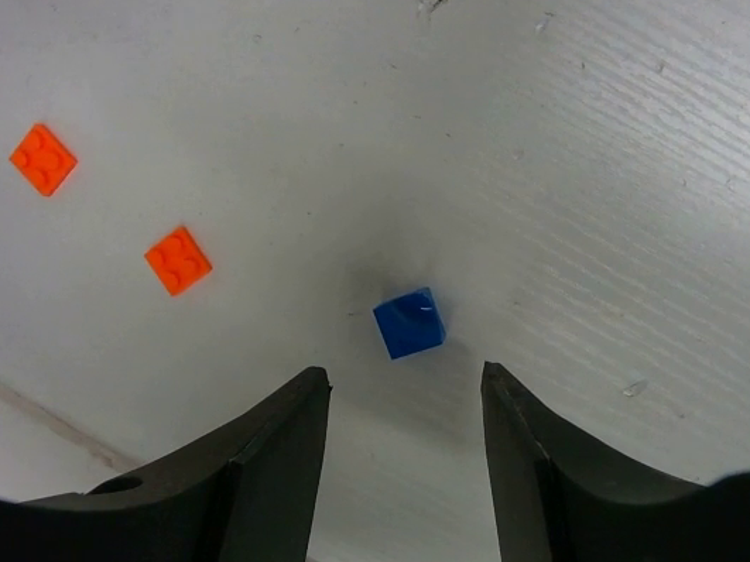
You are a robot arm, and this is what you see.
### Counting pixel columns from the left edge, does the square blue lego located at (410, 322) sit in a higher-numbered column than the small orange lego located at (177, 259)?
yes

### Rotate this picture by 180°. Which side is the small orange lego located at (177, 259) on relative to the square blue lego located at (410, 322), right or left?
right

